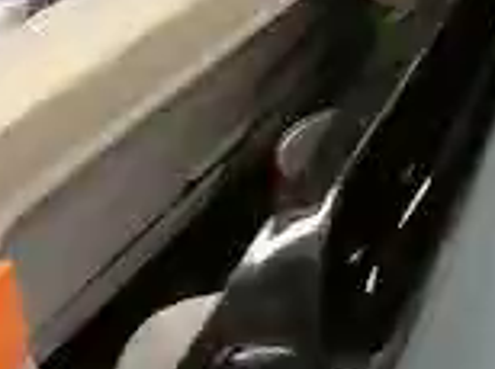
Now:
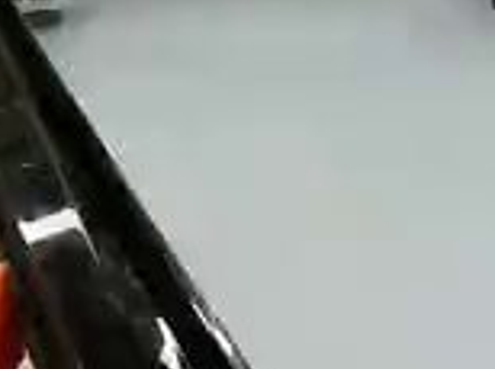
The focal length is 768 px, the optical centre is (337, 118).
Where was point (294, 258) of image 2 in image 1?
out of view
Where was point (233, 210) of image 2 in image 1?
out of view
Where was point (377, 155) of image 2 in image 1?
out of view
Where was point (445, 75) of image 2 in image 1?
out of view
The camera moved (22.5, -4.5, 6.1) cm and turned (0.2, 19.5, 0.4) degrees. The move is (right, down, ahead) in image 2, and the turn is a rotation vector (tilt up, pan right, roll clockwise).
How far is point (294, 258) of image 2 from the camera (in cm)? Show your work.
Match in image 1: out of view, so can't triangulate
Depth by eye: about 127.2 cm
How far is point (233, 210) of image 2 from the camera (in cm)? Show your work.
Match in image 1: out of view, so can't triangulate
Depth by eye: about 135.8 cm
